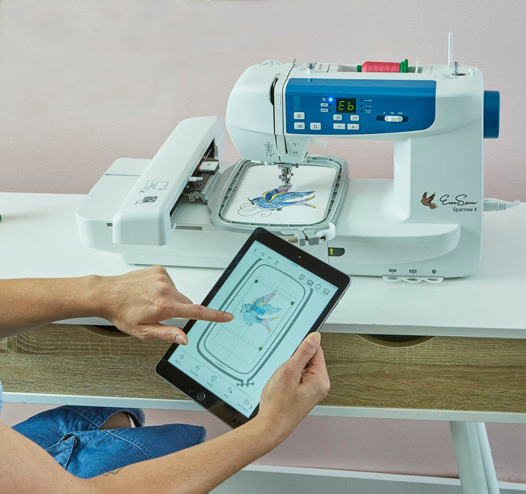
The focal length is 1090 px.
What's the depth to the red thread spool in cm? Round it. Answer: 168 cm
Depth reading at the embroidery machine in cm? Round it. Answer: 169 cm
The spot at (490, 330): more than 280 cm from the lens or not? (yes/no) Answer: no
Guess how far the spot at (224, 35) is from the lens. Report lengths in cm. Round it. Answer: 207 cm
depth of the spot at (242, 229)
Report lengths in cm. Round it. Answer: 167 cm
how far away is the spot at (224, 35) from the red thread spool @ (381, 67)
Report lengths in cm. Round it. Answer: 49 cm
